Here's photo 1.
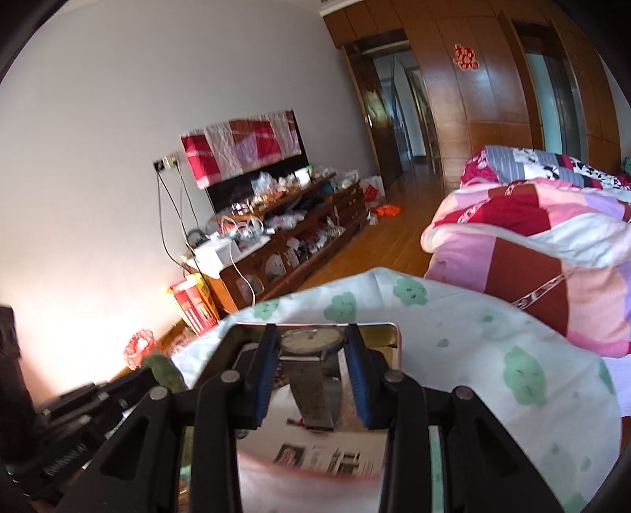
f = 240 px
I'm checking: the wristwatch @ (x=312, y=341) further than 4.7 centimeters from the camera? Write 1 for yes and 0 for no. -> 1
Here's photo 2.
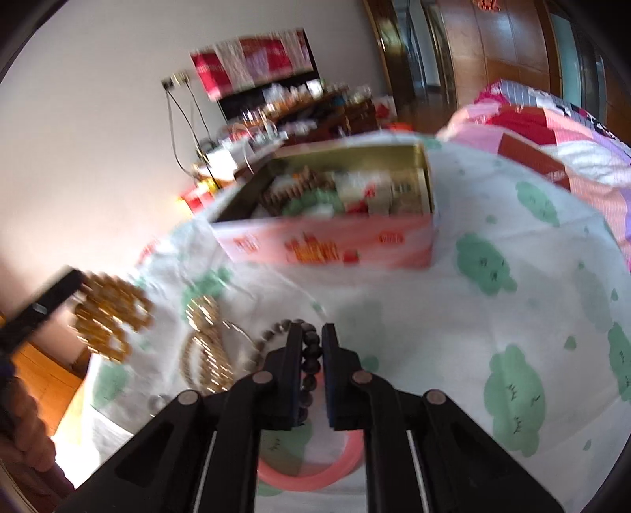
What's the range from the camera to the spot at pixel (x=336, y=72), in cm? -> ~169 centimeters
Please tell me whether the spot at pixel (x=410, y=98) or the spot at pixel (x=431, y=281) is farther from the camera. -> the spot at pixel (x=410, y=98)
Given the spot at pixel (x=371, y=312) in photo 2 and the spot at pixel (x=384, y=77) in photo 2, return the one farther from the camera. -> the spot at pixel (x=384, y=77) in photo 2
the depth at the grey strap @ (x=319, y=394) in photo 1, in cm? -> ~11 centimeters
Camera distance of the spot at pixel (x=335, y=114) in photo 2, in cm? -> ~144 centimeters
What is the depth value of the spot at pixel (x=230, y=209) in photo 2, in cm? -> ~24 centimeters
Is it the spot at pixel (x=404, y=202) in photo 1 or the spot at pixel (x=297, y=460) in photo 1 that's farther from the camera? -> the spot at pixel (x=404, y=202) in photo 1
